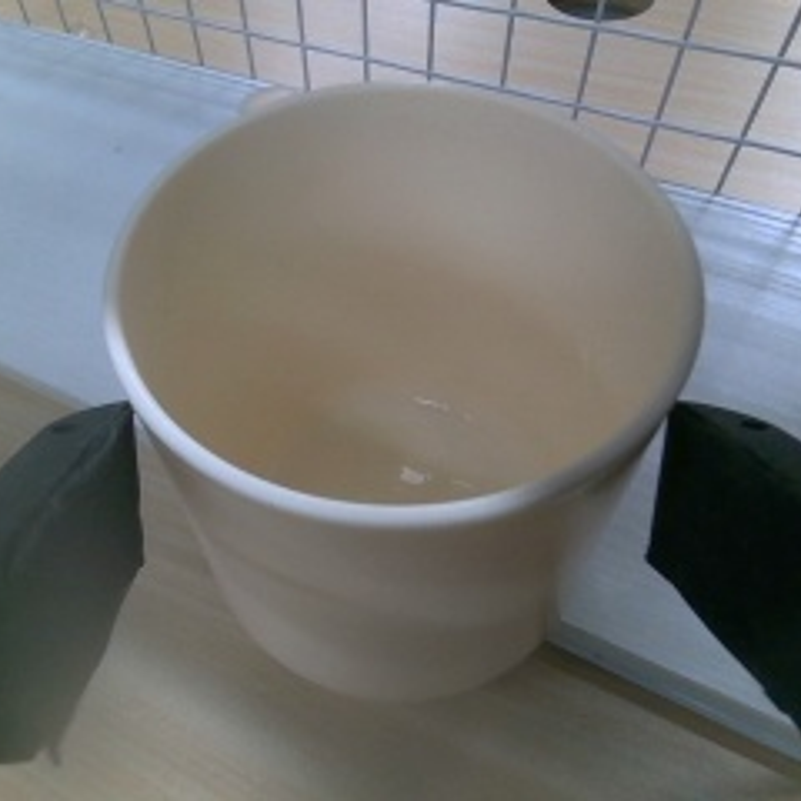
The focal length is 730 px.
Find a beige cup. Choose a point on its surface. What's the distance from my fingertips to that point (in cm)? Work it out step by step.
Where the fingertips would meet: pixel (389, 455), depth: about 11.2 cm
Beige cup: pixel (405, 308), depth: about 16.1 cm
Ahead = object depth - fingertip depth = 16.1 - 11.2 = 4.9 cm
Right of the fingertips: about 0.8 cm
Down from the fingertips: about -2.9 cm
Straight-line distance = sqrt(ahead^2 + right^2 + down^2) = sqrt(4.9^2 + 0.8^2 + (-2.9)^2) = 5.7 cm
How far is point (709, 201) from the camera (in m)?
0.232
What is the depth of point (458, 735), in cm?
16.3
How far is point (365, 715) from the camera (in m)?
0.167
